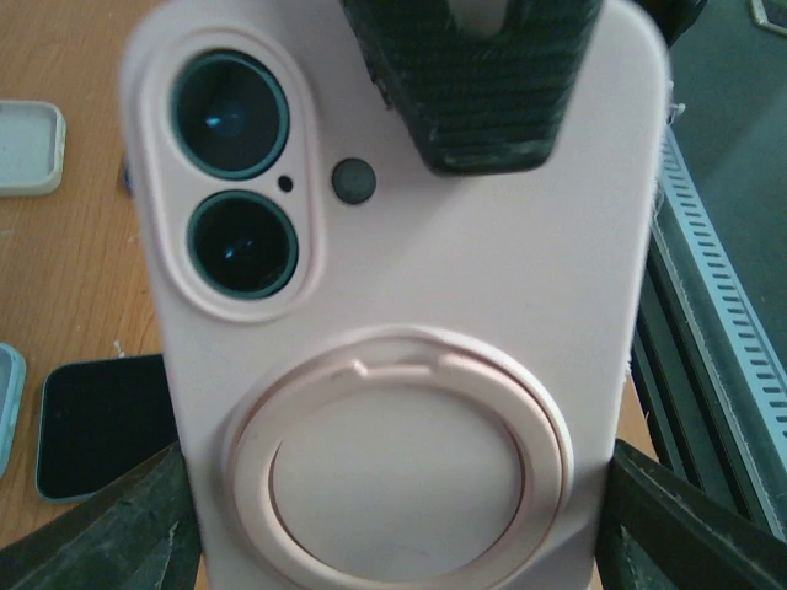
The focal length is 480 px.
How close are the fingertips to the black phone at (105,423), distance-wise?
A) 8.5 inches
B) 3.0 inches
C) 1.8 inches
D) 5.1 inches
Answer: A
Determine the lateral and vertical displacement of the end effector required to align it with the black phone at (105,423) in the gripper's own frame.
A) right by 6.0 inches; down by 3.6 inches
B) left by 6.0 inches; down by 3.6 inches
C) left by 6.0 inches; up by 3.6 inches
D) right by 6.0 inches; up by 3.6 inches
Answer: B
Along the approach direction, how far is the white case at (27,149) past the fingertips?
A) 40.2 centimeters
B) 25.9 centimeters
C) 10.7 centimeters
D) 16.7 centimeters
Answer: B
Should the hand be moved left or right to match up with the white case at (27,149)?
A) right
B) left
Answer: B
